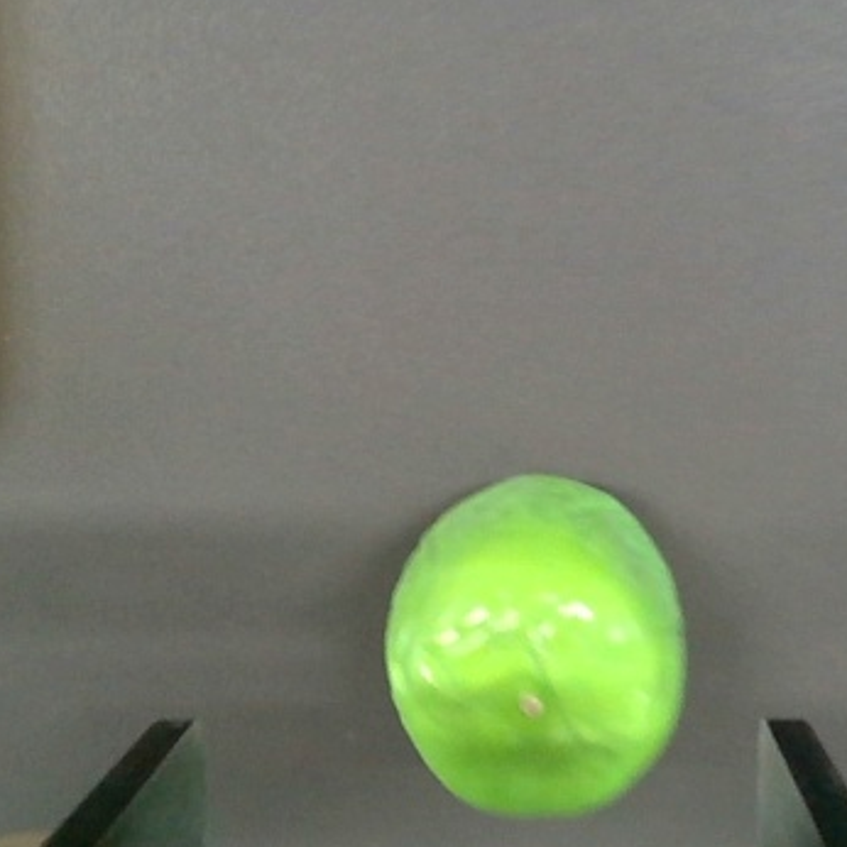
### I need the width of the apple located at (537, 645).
Width-wise, the apple located at (537, 645) comes in at 7.0 centimeters.

